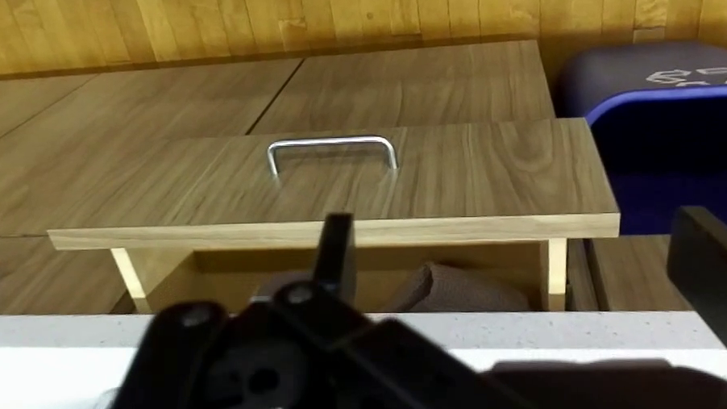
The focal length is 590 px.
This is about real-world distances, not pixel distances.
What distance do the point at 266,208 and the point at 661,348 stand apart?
288 mm

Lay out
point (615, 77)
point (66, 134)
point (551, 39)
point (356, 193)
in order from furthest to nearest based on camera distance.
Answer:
point (551, 39) > point (66, 134) > point (615, 77) > point (356, 193)

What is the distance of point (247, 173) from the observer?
1.655 ft

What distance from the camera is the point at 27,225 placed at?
69.4 cm

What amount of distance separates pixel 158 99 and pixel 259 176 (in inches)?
23.53

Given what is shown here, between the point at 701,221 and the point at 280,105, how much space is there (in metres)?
0.822

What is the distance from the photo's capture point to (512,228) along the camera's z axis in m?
0.405

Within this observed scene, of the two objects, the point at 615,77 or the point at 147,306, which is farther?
the point at 615,77

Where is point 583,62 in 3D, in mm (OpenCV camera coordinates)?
(373, -241, 972)

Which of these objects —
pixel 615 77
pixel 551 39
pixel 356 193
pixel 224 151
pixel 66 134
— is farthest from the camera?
pixel 551 39

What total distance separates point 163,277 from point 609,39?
0.916m

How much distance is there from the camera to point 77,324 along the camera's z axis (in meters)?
0.476

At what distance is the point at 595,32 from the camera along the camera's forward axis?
1081 mm

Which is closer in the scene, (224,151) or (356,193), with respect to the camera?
(356,193)

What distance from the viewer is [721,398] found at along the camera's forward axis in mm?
78

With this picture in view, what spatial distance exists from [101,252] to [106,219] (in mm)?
159

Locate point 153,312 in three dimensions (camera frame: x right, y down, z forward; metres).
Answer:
(-0.189, 0.097, 0.554)

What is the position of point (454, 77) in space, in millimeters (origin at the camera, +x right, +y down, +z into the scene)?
(144, -201, 914)

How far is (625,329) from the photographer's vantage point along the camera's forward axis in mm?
385

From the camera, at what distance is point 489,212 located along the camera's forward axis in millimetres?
406

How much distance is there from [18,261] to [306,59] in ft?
2.038

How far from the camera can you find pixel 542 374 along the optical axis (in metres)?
0.097
